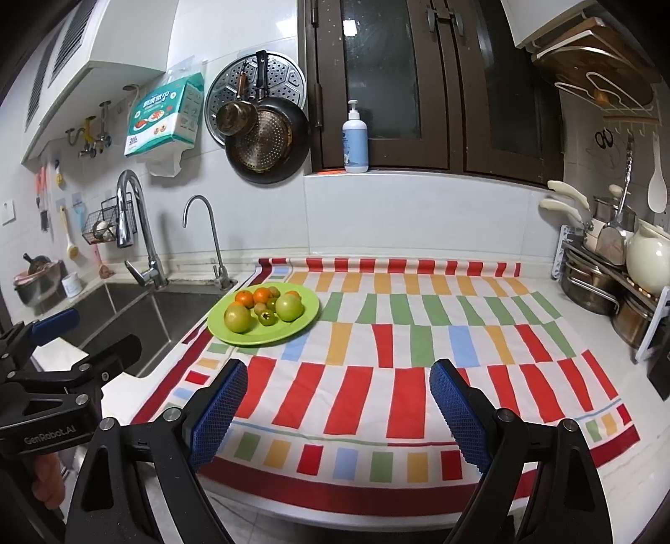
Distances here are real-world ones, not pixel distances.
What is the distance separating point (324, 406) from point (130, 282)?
0.911 metres

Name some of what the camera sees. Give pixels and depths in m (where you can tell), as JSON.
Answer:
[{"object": "apple", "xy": [289, 307], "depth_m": 0.445}, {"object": "striped cloth", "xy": [419, 335], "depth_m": 0.411}, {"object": "orange", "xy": [245, 298]}]

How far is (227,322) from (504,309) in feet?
1.768

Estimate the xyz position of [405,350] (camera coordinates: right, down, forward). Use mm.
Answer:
(104, 97, 381)

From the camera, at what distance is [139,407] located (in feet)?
0.867

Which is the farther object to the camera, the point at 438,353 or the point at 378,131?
the point at 378,131

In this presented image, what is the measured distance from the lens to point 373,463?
220 millimetres

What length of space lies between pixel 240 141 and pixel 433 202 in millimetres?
490

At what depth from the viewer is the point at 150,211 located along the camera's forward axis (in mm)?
683

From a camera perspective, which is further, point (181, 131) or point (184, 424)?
point (181, 131)

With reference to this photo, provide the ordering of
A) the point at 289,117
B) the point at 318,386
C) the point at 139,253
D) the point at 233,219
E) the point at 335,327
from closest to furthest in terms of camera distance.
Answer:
the point at 318,386 → the point at 335,327 → the point at 289,117 → the point at 233,219 → the point at 139,253

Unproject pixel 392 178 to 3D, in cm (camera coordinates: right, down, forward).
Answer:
(12.6, -25.6, 56.1)

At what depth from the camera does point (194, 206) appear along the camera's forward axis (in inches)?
25.89

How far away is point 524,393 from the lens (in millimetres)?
265

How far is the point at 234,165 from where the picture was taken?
1.841 ft

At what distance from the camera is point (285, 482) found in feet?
0.659

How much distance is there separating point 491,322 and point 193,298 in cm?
70.5

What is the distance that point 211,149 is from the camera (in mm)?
573
